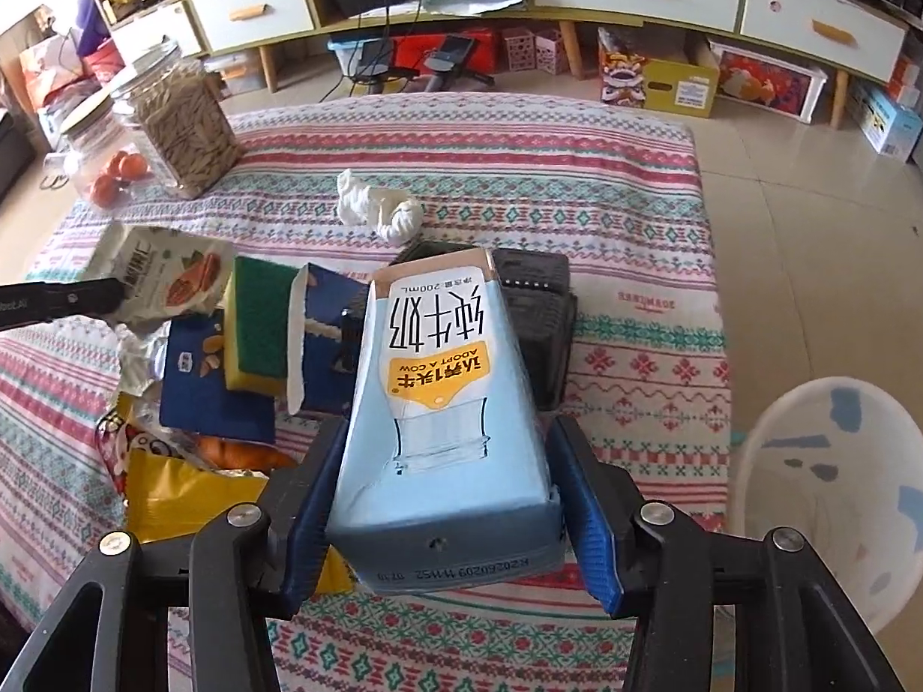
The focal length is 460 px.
If the yellow wrapper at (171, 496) were slid sideways to the farther side edge of the photo, which edge would it reach, left or right?
right

If an object at the centre and the yellow wrapper were listed from left to right, would the yellow wrapper be listed after or before the centre object?
before

